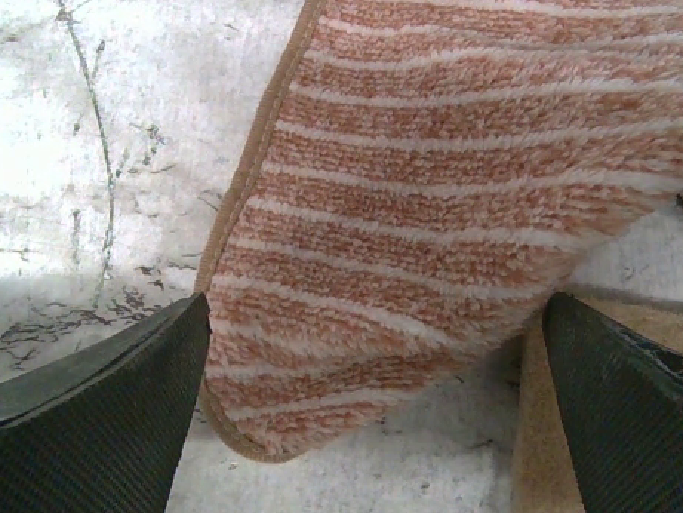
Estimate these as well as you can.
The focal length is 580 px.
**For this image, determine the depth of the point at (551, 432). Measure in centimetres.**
approximately 15.9 centimetres

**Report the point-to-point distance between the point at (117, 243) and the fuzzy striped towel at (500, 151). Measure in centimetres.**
approximately 12.1 centimetres

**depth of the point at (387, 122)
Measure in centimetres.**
approximately 15.9 centimetres

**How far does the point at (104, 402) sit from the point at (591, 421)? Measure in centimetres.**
approximately 9.1 centimetres

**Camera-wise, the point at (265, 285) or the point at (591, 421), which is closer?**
the point at (591, 421)

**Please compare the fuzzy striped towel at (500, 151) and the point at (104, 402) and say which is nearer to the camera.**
the point at (104, 402)

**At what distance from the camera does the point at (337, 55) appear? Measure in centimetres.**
approximately 17.1 centimetres

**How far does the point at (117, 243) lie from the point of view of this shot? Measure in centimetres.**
approximately 18.8 centimetres

